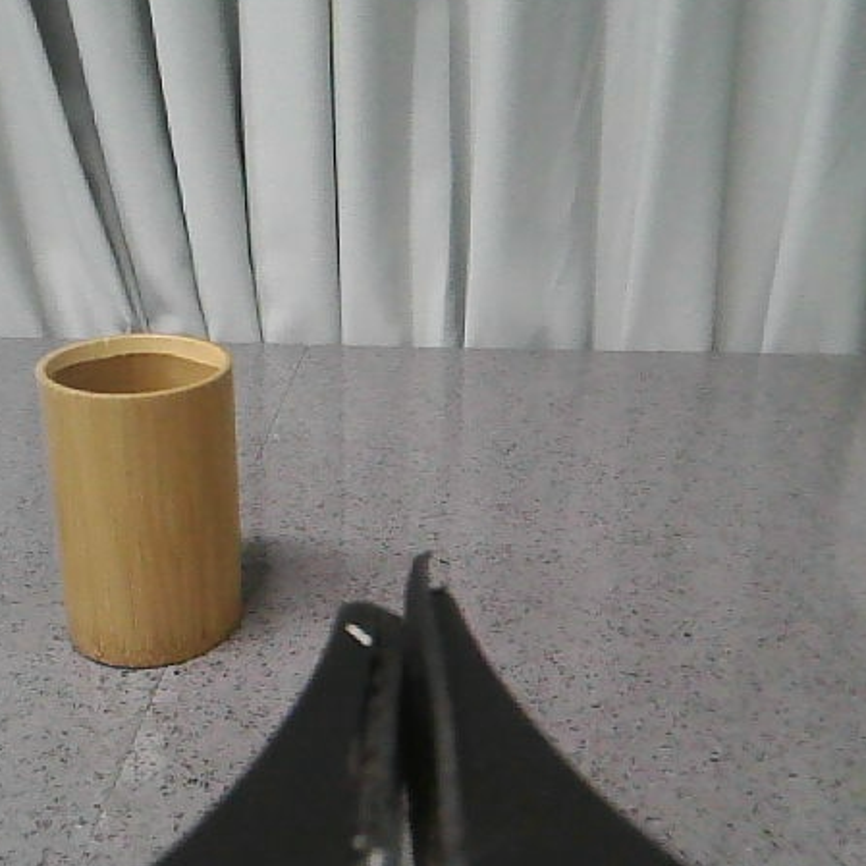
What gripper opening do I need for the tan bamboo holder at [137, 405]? I'd say 7.7 cm.
